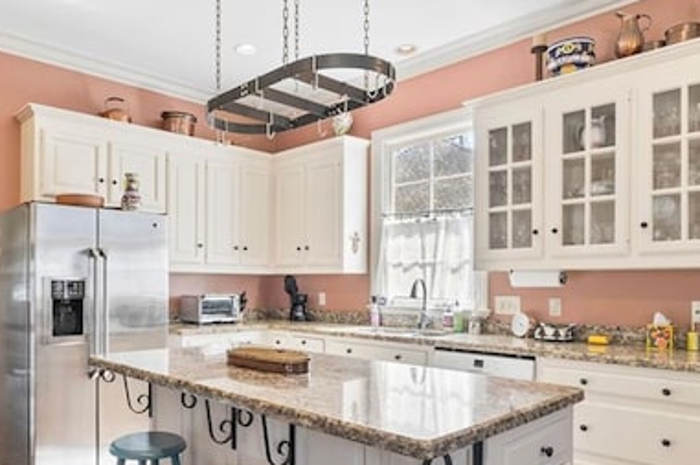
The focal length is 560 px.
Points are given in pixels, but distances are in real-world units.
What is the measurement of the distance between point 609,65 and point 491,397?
229 cm

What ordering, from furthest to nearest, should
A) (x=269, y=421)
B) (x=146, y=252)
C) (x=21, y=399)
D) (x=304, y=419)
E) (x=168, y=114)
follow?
(x=168, y=114), (x=146, y=252), (x=21, y=399), (x=269, y=421), (x=304, y=419)

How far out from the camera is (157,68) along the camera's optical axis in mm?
4416

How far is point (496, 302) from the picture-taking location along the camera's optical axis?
12.9 feet

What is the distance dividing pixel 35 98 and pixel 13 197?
0.75 meters

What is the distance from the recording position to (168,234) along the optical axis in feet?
13.1

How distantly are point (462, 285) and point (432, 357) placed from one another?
0.90m

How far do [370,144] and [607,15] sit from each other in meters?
1.78

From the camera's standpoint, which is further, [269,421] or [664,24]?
[664,24]

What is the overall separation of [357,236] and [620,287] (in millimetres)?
1905

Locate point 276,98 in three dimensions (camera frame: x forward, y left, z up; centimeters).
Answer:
(230, 31, 53)

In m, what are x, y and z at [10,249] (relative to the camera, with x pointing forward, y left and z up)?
(3.25, 2.13, -0.10)

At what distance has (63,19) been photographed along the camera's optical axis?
3.54 metres

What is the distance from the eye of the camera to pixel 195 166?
177 inches

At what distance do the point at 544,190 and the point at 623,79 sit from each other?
25.9 inches

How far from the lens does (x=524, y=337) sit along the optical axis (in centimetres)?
362

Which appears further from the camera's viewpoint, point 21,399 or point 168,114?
point 168,114

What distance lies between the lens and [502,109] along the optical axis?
3.69 m

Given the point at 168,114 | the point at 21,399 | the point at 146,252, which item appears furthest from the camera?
the point at 168,114

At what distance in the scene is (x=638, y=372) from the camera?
9.18 ft

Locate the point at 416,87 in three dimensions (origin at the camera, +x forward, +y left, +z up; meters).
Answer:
(4.55, -0.47, 1.09)

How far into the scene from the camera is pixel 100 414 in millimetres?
3273
